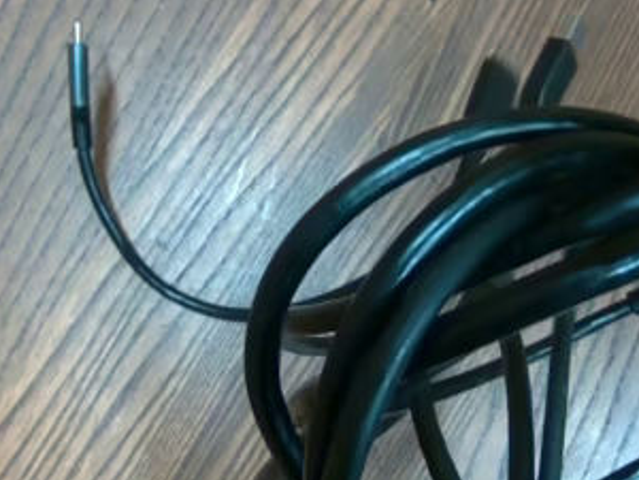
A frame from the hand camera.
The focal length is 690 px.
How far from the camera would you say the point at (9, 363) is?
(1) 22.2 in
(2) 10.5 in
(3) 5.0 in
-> (2)
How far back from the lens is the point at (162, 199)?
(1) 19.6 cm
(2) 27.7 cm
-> (2)
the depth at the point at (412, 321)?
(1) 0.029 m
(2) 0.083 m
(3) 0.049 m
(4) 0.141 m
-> (2)
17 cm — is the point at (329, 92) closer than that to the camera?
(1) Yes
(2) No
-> (2)
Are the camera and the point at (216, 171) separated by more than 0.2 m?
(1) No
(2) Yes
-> (2)
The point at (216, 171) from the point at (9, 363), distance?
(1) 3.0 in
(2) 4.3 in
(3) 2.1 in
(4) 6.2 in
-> (2)
